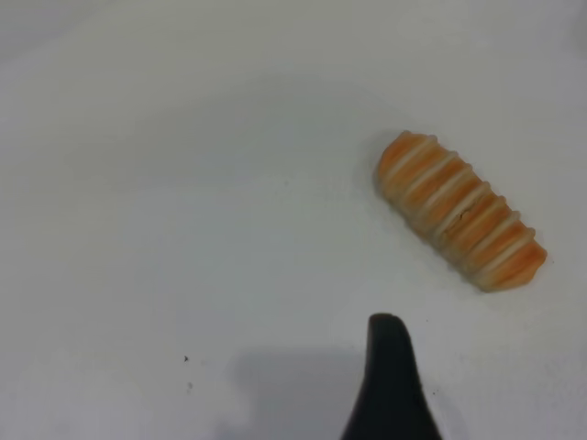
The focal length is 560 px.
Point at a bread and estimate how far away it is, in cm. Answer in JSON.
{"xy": [459, 223], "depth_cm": 42.0}
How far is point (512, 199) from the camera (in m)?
0.468
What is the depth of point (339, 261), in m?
0.457
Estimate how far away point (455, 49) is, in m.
0.507
